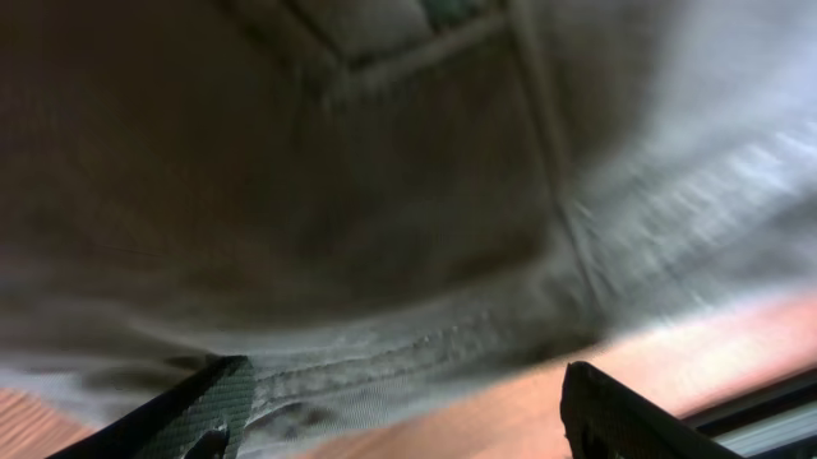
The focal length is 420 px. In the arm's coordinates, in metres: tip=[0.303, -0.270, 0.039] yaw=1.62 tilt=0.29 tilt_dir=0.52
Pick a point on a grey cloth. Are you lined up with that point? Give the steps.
Grey cloth: pixel (389, 195)
Going straight down, the gripper lands at: (389, 251)
Gap right in the image: about 0.001 m
Gap up in the image: about 0.019 m
Image right, in the arm's axes = (cos(yaw), sin(yaw)) = (cos(1.62), sin(1.62)) = (-0.049, 0.999)
Image up, in the arm's axes = (-sin(yaw), cos(yaw)) = (-0.999, -0.049)
Move = gap right * image right + gap up * image up = 0.001 * (-0.049, 0.999) + 0.019 * (-0.999, -0.049) = (-0.019, 0.000) m
New position = tip + move = (0.303, -0.270) + (-0.019, 0.000) = (0.284, -0.270) m
Distance to move = sqrt((-0.019)^2 + 0.000^2) = 0.019 m
Lined up (within 0.02 m)? 0.019 < 0.02, so yes
